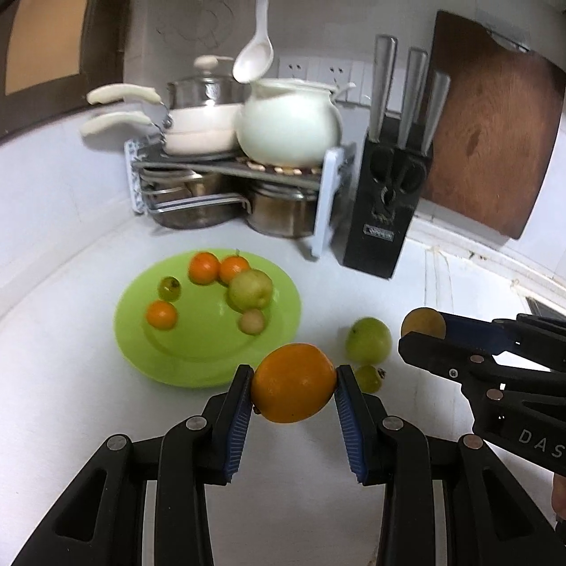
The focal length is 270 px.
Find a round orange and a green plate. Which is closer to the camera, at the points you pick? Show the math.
Round orange: pixel (293, 384), depth ≈ 10.1 cm
Green plate: pixel (201, 352), depth ≈ 26.7 cm
Depths: 10.1 < 26.7
Answer: round orange
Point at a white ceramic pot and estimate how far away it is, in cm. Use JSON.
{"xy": [288, 123], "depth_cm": 29.2}
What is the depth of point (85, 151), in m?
0.325
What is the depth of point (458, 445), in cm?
6.4
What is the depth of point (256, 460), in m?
0.197
